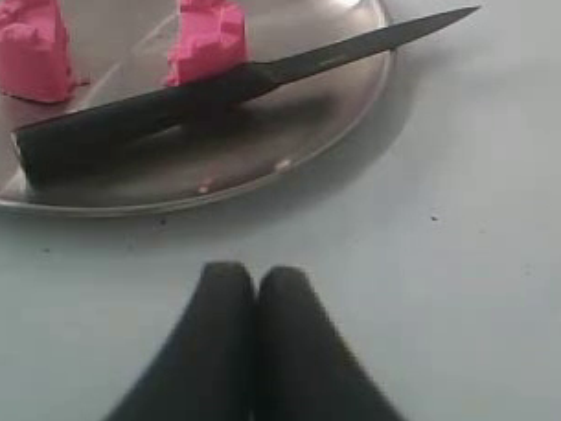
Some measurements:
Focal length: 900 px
For the spot at pixel [282, 74] versus the spot at pixel [447, 295], the deeper object is the spot at pixel [282, 74].
Measured from the camera, the spot at pixel [558, 166] is 0.392 meters away.
The z-distance from the camera to the spot at pixel [118, 153] is 0.391 meters.
The estimated depth of the spot at pixel [37, 197] from the camera is 0.366 meters.
In camera coordinates, the spot at pixel [43, 195] has a depth of 0.367 meters.
The distance of the spot at pixel [43, 195] from the spot at pixel [558, 166] is about 0.216 meters.
Seen from the camera, the spot at pixel [558, 291] lies at a depth of 0.342 meters.
